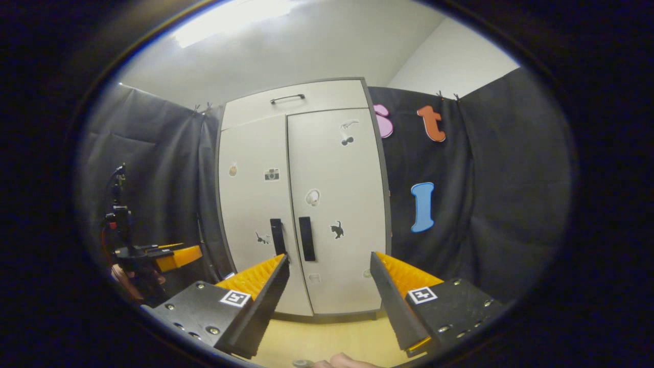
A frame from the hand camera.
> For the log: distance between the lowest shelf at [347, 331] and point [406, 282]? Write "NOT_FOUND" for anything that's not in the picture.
NOT_FOUND
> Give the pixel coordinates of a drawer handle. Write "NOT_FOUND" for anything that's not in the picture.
[287, 98]
